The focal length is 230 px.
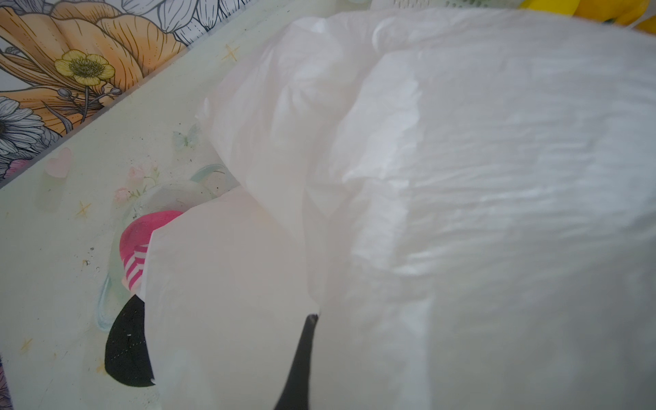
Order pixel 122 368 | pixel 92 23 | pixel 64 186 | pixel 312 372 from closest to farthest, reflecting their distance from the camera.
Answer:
pixel 312 372 → pixel 122 368 → pixel 92 23 → pixel 64 186

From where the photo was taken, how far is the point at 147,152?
365 millimetres

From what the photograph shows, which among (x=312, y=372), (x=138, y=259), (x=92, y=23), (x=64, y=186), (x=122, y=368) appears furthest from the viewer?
(x=64, y=186)

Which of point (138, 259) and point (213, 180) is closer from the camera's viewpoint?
point (138, 259)

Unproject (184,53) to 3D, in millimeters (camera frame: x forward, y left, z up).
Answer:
(400, 235, 234)

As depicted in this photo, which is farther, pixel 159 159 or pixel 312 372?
pixel 159 159

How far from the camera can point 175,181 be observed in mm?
349

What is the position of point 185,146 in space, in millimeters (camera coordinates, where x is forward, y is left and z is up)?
(357, 209, 74)

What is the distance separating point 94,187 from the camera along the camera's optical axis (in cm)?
36.9

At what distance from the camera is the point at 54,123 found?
15.51 inches

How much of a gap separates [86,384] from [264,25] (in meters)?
0.558

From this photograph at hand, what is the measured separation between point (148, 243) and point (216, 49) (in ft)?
0.978

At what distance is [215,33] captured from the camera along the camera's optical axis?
1.253 ft

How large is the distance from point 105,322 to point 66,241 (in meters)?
0.140

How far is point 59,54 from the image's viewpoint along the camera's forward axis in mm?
325

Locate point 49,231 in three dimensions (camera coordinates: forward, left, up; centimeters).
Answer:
(36.9, 43.4, -5.2)

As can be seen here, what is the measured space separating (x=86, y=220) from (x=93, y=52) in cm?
24.0

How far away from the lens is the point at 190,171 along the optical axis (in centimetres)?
34.9

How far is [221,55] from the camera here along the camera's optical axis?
14.71 inches

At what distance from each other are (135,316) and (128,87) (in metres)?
0.378

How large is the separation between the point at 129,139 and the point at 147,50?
14.2 cm

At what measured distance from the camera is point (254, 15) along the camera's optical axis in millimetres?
377
